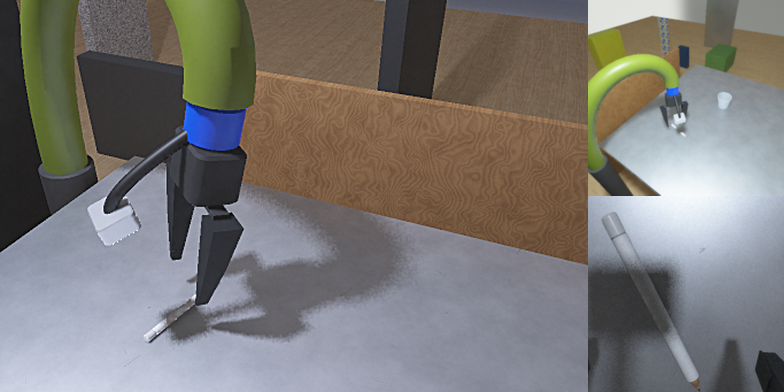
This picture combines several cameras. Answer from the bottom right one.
> depth from camera for the pen at (650, 296)
(Unit: mm)
~143 millimetres
> Checking: how far is point (776, 350) from my camera right now, in mm?
~172 millimetres
> What is the depth value of point (728, 197), in mm?
~141 millimetres
> Depth to point (762, 289), please. (Unit: mm)
~158 millimetres
> Tell me how far into the scene point (685, 220) sits, measured from the camera. (Unit: mm)
~142 millimetres
> I'd like the distance from the camera to point (619, 228). (Unit: mm)
~131 millimetres
